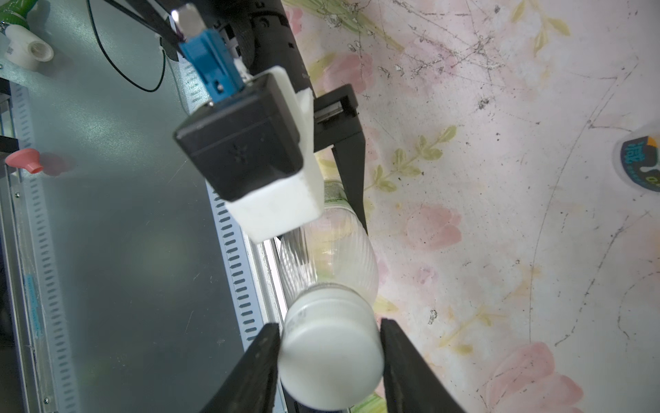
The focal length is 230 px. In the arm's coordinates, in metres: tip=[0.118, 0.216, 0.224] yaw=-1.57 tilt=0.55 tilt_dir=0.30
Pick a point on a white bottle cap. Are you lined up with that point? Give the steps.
White bottle cap: at (330, 357)
Going straight down, the gripper lands at: (356, 252)
Gap right in the image: about 0.003 m
Gap up in the image: about -0.001 m
Image right, in the arm's axes = (cos(yaw), sin(yaw)) = (cos(-1.57), sin(-1.57)) = (0.001, -1.000)
Image up, in the arm's axes = (-sin(yaw), cos(yaw)) = (1.000, 0.001)
Move = gap right * image right + gap up * image up = 0.003 * (0.001, -1.000) + (-0.001) * (1.000, 0.001) = (-0.001, -0.003) m
New position = tip + move = (0.118, 0.216) + (-0.001, -0.003) = (0.117, 0.213) m
Length of the move = sqrt((-0.001)^2 + (-0.003)^2) = 0.003 m
Lined up (within 0.02 m)? 0.003 < 0.02, so yes
